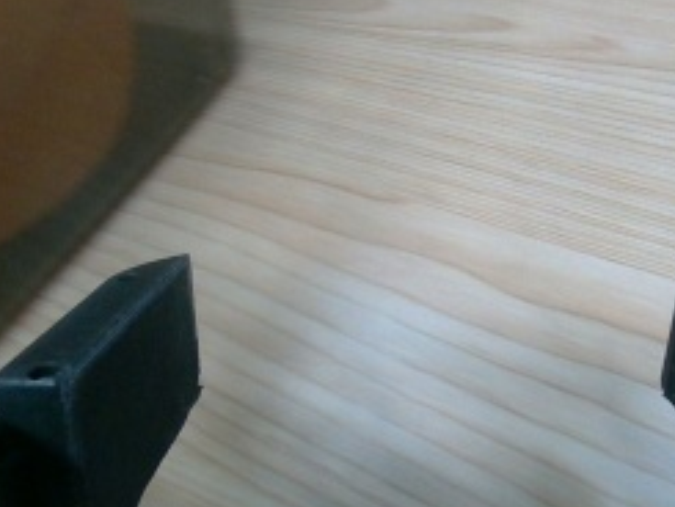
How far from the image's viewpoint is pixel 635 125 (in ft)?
0.572

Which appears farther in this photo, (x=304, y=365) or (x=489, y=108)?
(x=489, y=108)

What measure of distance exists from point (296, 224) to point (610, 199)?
85mm

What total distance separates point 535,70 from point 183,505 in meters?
0.165

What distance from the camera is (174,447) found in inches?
5.07

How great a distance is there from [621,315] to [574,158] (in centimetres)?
5.3

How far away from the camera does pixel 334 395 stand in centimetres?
13.2

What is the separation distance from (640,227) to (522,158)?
0.126 feet

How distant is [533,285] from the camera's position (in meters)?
0.143

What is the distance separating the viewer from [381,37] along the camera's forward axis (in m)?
0.217

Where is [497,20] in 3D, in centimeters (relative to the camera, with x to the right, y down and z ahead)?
(5.8, -8.5, 21.6)

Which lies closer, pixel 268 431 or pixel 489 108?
pixel 268 431

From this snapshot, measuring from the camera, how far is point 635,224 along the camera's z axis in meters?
0.151

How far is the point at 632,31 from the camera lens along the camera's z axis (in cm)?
20.4

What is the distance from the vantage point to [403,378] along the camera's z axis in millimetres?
132

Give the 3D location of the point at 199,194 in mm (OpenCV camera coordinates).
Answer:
(-40, -17, 177)

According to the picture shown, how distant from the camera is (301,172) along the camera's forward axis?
0.177 metres

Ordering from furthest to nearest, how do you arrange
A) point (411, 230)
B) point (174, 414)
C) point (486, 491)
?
point (411, 230), point (486, 491), point (174, 414)

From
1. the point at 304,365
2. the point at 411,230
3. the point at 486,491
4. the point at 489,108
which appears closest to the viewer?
the point at 486,491

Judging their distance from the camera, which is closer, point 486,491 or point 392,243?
point 486,491

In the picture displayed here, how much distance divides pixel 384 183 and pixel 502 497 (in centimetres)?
9.0

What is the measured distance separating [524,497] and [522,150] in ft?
0.327

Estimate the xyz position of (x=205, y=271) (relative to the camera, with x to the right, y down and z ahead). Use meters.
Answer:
(-0.034, 0.005, 0.158)
